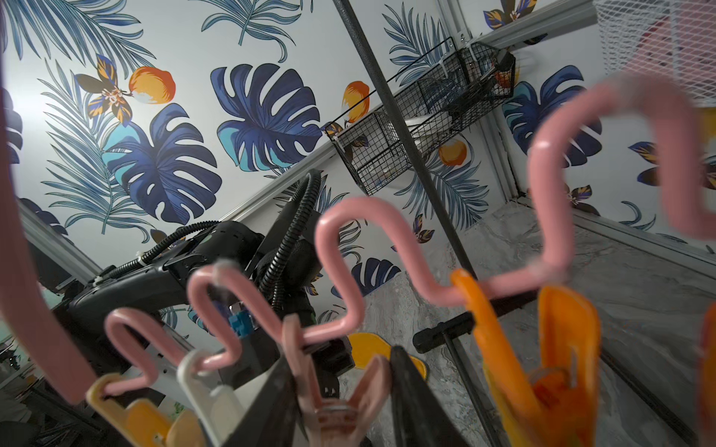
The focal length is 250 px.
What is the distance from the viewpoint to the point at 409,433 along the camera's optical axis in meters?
0.070

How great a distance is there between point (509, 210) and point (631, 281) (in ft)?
0.969

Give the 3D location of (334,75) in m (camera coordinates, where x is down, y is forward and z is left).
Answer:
(-0.304, 0.570, 0.029)

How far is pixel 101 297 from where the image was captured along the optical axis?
297mm

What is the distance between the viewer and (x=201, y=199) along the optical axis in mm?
605

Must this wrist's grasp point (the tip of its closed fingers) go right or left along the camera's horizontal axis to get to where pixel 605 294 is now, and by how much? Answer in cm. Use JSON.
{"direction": "right", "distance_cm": 42.7}

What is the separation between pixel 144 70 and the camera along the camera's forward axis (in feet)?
1.662

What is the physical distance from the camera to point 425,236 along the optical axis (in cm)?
76.3

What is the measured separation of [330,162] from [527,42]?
44.6cm

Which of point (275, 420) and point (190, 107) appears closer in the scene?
point (275, 420)

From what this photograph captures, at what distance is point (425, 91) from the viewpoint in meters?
0.583

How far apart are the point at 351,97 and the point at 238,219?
1.271ft

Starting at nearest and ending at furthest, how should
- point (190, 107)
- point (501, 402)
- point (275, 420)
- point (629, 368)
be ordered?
point (275, 420) → point (501, 402) → point (629, 368) → point (190, 107)

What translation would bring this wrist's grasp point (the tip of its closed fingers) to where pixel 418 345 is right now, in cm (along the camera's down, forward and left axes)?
(18.8, 40.8, -14.3)

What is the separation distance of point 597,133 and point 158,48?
84.9cm

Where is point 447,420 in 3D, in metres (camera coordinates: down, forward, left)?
(0.046, 0.061, -0.025)

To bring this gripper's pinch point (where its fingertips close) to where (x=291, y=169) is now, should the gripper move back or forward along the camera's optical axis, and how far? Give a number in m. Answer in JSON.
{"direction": "forward", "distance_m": 0.497}

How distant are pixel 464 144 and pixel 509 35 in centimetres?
26.5

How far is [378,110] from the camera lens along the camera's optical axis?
58.1 cm

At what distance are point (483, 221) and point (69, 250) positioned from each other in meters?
1.032

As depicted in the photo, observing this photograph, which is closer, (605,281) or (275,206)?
(605,281)

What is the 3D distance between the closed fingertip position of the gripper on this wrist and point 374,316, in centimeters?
59.2

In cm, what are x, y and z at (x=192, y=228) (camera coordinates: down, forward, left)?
(1.1, 32.8, 20.3)

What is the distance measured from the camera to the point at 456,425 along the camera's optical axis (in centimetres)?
38.9

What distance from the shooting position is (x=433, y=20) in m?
0.567

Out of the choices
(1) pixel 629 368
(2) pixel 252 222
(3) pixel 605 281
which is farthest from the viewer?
(2) pixel 252 222
